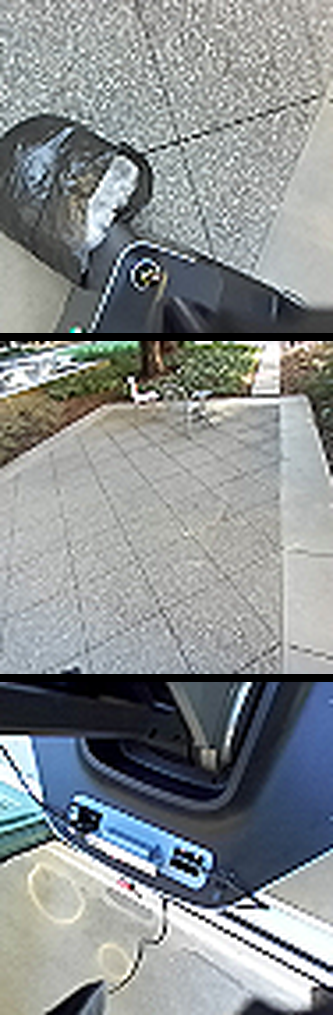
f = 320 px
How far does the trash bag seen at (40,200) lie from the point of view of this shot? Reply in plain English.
The z-distance from the camera to the trash bag seen at (40,200) is 63.4 centimeters.
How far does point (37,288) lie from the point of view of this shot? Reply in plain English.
The z-distance from the camera to point (37,288) is 78.6 centimeters.
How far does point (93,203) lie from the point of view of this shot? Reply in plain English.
The z-distance from the camera to point (93,203) is 63.1 centimeters.
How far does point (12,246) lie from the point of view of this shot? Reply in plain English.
The z-distance from the camera to point (12,246) is 76.4 centimeters.
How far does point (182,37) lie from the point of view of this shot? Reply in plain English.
The z-distance from the camera to point (182,37) is 99.0 centimeters.
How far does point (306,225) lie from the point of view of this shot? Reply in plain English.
The z-distance from the camera to point (306,225) is 115.9 centimeters.
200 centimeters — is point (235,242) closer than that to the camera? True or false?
True
